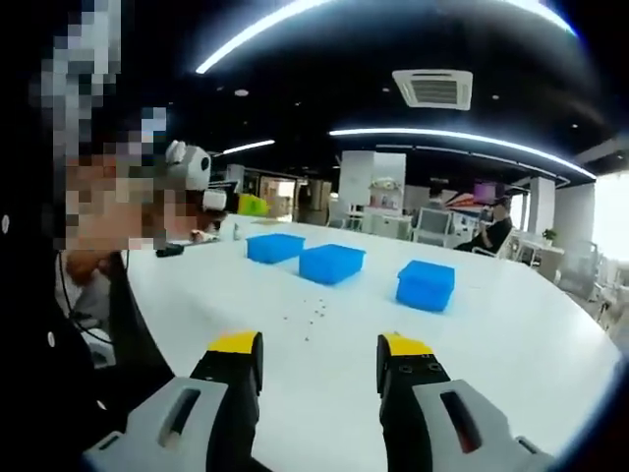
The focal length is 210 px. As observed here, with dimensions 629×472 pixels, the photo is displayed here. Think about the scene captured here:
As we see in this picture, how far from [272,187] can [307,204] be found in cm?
90.7

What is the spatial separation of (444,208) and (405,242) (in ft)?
6.191

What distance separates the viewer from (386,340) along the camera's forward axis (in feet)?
0.314

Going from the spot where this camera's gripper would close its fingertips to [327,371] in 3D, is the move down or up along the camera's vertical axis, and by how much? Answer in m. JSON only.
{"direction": "down", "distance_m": 0.100}

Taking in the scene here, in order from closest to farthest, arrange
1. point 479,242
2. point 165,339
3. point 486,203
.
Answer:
point 165,339 < point 479,242 < point 486,203

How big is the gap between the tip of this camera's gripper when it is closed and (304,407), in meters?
0.114

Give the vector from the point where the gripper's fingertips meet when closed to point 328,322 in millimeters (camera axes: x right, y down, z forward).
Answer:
(2, 80, 183)

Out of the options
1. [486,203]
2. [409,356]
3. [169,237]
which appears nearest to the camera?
[409,356]

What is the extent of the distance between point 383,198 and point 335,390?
14.076 ft

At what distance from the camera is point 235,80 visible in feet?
7.151

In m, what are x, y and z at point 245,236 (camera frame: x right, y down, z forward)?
(-0.346, -0.004, 0.906)

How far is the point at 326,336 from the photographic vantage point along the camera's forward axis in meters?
0.273

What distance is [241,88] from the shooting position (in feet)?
7.964

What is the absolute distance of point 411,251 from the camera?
868 millimetres

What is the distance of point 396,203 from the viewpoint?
402.0 centimetres

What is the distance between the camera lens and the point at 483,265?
69.2cm

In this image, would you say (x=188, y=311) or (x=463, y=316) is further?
(x=463, y=316)

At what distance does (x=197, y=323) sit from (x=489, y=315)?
1.802ft

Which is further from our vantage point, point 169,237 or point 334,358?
point 169,237

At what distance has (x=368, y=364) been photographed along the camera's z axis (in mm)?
217

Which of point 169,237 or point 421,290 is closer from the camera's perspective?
point 169,237

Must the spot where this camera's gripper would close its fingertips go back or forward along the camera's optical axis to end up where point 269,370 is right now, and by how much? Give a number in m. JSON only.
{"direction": "forward", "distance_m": 0.068}

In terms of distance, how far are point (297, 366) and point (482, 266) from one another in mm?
832

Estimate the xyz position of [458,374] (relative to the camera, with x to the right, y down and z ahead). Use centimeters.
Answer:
(17.6, 17.4, 17.6)

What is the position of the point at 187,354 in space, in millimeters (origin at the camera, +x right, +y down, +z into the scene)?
(-165, 145, 186)

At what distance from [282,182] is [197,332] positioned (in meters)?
4.660

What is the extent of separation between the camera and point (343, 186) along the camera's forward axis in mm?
4687
